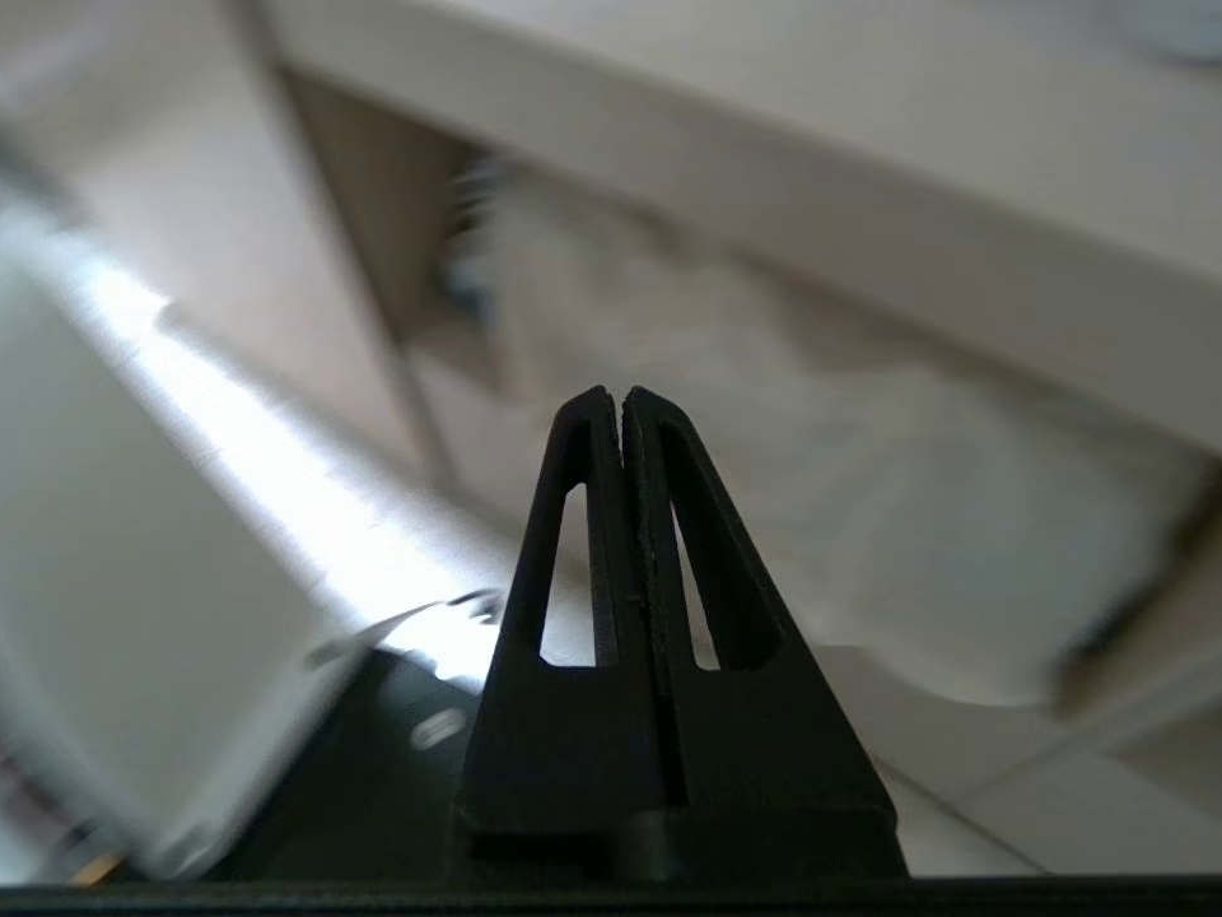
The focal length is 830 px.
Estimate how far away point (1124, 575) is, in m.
0.65
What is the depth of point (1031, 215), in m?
0.38
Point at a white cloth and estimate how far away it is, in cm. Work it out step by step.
Location: (852, 508)
Edges: (491, 329), (1134, 599)
Apparent size = √((1134 − 491)² + (599 − 329)²) = 697 px
Actual size ≈ 64.8 cm
Distance = focal length × actual size ÷ apparent size = 830 × 64.8 ÷ 697 = 77.2 cm
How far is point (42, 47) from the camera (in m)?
0.97
